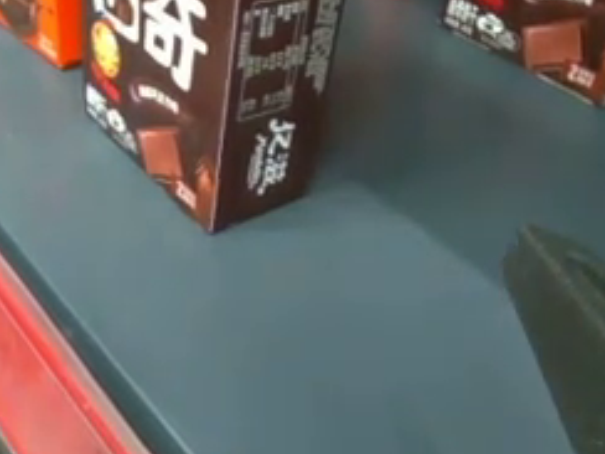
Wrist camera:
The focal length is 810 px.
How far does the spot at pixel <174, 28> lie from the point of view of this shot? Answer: Approx. 28.4 cm
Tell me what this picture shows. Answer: A dark brown box with white lettering and a picture of a chocolate-coloured square stands on a blue-grey surface, with a similar box and an orange package partly in view and a dark gripper finger at the right.
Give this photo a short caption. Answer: Brown packaged boxes on a blue-grey surface
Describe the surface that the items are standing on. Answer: The items are standing on a flat, smooth, blue-grey surface with a red strip along one edge.
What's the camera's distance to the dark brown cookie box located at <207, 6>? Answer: Approx. 26.8 cm
